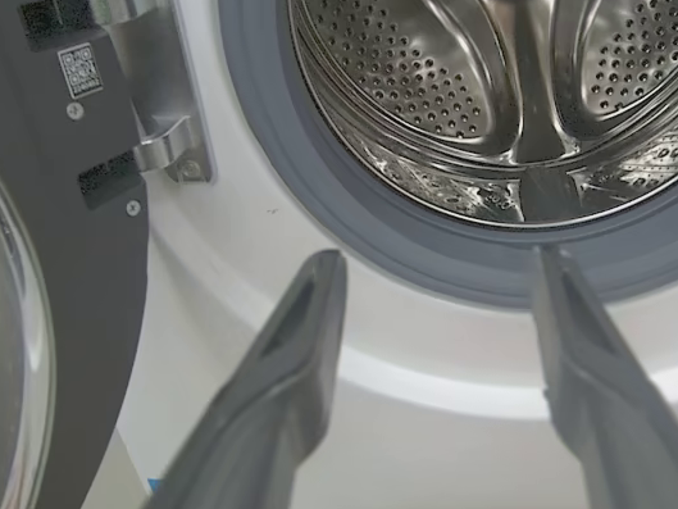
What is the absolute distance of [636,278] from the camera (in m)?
0.375

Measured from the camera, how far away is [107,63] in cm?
31.1

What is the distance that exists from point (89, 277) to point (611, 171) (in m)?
0.580

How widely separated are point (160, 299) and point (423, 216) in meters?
0.182

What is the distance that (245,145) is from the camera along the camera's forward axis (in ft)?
1.252

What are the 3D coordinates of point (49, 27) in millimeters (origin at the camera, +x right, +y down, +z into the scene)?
(-123, -98, 291)

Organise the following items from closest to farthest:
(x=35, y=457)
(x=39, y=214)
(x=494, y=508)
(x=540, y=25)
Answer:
(x=35, y=457)
(x=39, y=214)
(x=494, y=508)
(x=540, y=25)

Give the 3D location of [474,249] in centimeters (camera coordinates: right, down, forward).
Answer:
(9.0, -0.3, 41.9)

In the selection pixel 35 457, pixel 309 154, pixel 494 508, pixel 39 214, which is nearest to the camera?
pixel 35 457

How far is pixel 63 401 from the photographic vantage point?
324 mm

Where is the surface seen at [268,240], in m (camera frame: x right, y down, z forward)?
(-0.044, -0.009, 0.415)

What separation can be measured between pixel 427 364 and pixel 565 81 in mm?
420

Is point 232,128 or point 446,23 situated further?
point 446,23

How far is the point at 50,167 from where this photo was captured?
29.9cm

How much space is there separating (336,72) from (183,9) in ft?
1.362

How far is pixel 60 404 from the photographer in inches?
12.70

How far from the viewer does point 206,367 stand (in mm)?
459

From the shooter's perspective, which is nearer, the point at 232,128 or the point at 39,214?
the point at 39,214

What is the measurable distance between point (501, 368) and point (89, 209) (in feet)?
0.909

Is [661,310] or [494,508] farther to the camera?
[494,508]

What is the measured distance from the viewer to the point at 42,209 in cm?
30.1

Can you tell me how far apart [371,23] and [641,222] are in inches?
16.60

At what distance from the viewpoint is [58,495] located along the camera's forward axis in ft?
1.090
